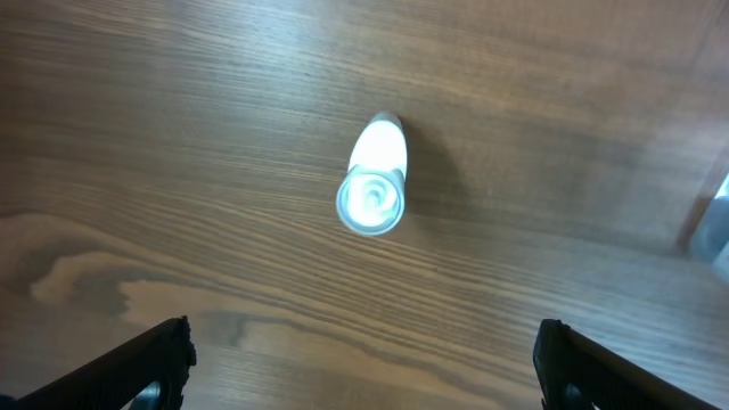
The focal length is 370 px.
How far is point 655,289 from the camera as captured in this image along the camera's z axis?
0.305m

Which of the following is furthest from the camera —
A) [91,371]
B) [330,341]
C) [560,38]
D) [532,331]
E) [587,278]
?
[330,341]

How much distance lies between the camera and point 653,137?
0.885ft

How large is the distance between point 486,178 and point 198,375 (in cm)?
35.1

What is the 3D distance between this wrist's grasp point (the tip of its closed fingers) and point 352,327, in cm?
26.6

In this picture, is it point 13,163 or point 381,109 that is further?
point 13,163

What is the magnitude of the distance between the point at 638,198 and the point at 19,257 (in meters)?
0.565

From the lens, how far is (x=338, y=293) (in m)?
0.339

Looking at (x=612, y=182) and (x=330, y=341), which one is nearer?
(x=612, y=182)

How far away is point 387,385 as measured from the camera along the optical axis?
1.196 ft

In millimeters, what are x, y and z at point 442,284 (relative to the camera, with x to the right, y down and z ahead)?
(67, 69, 325)

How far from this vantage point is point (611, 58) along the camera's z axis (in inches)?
10.14

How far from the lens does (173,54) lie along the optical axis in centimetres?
28.9

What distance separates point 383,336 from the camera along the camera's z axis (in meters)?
0.347

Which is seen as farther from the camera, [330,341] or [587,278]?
[330,341]

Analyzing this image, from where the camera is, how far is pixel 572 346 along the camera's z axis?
0.258 feet

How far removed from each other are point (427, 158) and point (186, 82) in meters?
0.203

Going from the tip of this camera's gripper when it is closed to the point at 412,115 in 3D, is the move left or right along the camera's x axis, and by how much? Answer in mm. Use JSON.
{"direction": "right", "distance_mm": 37}

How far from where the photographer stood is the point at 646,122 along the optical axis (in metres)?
0.267

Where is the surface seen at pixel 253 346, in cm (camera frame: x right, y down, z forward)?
(-11.2, 14.1, 36.8)

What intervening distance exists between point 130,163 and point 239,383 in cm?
24.3

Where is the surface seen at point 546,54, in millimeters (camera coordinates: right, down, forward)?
(128, -108, 261)

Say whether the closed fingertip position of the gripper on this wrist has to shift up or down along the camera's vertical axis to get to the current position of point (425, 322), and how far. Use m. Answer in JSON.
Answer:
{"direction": "down", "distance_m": 0.073}

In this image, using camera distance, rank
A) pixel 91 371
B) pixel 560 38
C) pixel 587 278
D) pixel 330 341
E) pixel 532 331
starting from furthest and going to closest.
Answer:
pixel 330 341 > pixel 532 331 > pixel 587 278 > pixel 560 38 > pixel 91 371

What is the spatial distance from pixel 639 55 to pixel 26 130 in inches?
19.53

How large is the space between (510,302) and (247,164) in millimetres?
256

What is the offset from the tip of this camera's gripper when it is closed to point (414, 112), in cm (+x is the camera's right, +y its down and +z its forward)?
(3.8, -10.5, 18.8)
